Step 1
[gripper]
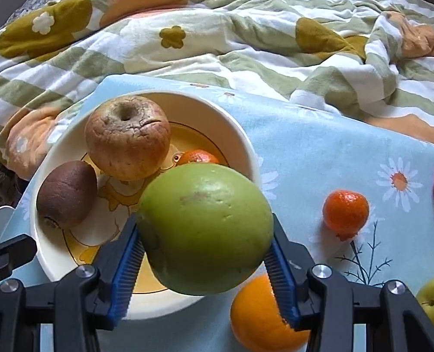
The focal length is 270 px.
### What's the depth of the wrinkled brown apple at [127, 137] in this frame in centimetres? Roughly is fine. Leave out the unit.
18

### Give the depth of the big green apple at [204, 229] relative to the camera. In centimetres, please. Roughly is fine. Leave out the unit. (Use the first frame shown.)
8

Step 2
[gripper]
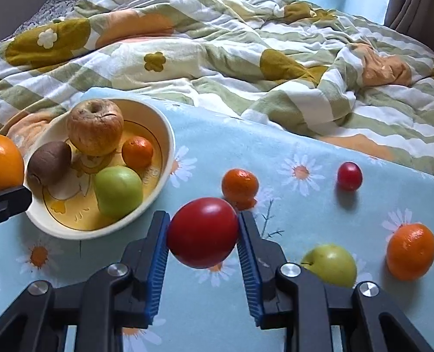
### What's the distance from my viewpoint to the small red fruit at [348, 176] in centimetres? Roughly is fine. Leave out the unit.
27

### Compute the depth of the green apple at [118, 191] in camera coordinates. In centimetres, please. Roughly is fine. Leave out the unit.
24

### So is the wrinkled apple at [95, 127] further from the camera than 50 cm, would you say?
No

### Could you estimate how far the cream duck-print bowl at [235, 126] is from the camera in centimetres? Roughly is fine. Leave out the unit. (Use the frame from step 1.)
21

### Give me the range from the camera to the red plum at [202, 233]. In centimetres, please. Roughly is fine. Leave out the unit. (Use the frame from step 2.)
11

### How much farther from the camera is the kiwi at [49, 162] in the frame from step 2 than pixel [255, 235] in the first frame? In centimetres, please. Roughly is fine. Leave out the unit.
18

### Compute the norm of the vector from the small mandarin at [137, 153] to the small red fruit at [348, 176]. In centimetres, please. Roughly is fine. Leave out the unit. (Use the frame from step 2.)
24

